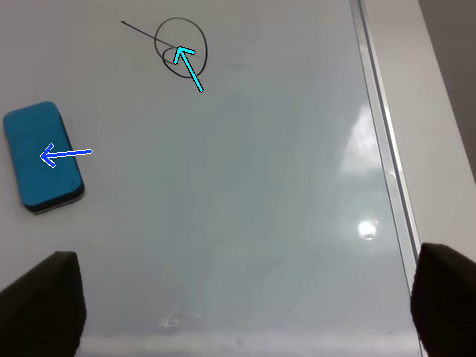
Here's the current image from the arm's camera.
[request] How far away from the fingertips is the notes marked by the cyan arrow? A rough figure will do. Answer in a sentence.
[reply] Measured at the fingertips, my distance to the notes marked by the cyan arrow is 44 cm.
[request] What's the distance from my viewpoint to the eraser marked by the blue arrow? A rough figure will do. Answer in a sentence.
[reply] The range from the camera to the eraser marked by the blue arrow is 41 cm.
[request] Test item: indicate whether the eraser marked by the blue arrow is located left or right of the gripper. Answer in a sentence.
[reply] The side of the gripper that the eraser marked by the blue arrow is on is the left.
